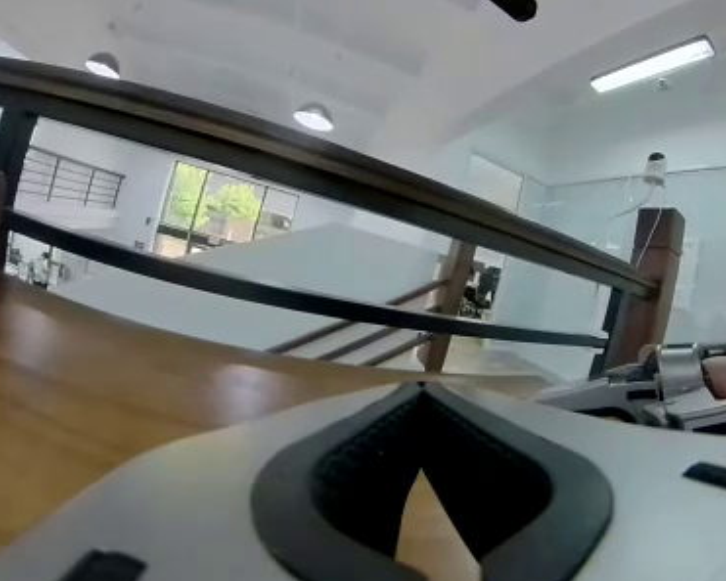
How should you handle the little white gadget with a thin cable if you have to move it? Grip it gently by its body and keep the thin cable from being pulled or snagged.
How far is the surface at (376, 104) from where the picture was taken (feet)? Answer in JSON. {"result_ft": 14.9}
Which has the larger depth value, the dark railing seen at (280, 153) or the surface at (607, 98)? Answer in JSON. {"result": "surface at (607, 98)"}
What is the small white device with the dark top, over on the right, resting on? On top of the brown wooden post
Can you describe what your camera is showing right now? A pale gripper-like part with a dark-edged opening is in front of a wooden surface, with dark railings, a bright white interior, hanging lamps and a window showing green trees beyond.
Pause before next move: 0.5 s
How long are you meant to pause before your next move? 0.5 s
